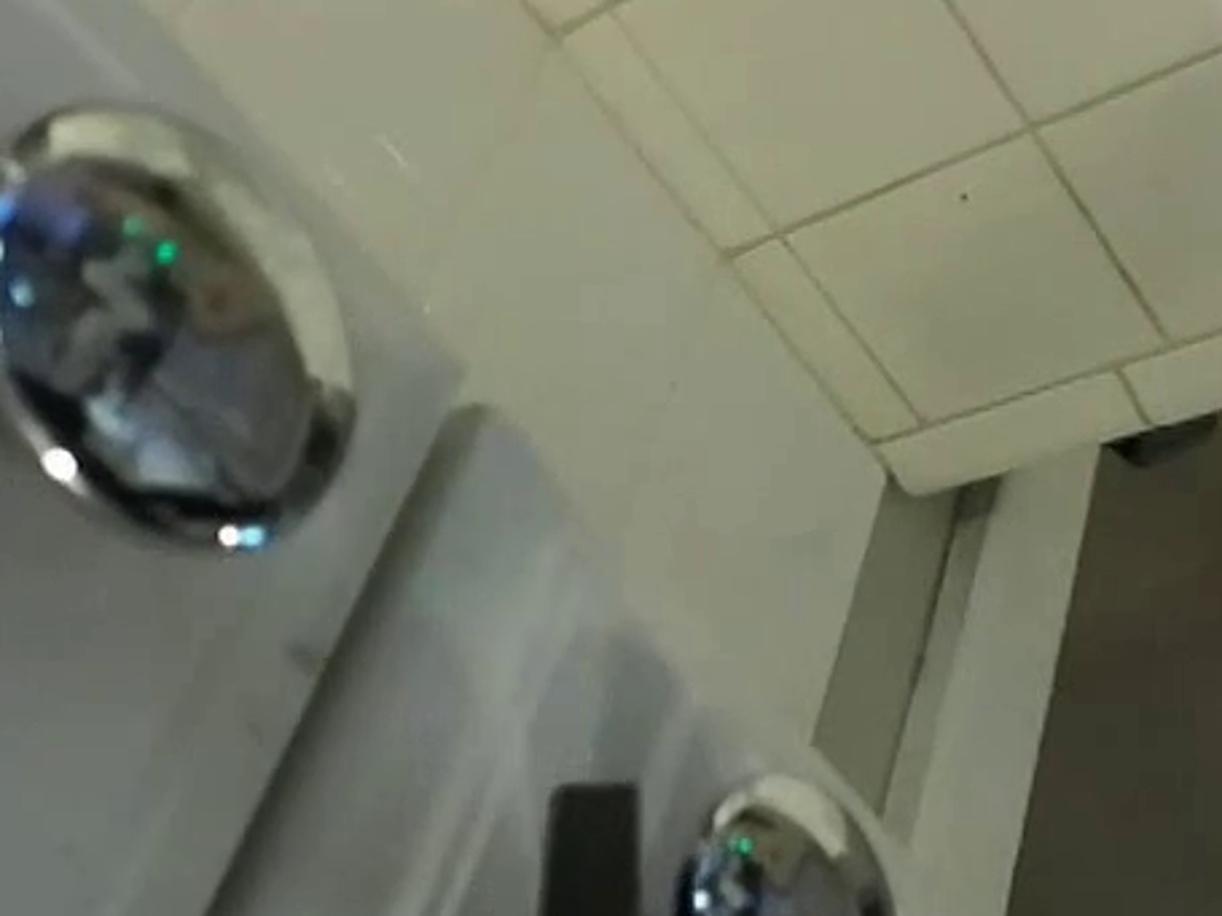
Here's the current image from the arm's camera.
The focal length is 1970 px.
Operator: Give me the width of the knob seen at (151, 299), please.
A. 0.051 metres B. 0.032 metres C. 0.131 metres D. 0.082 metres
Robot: B. 0.032 metres
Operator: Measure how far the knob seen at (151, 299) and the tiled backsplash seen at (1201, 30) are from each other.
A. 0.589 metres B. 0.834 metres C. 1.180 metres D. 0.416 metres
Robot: A. 0.589 metres
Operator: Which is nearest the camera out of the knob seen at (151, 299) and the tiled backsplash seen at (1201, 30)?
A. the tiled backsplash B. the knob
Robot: B. the knob
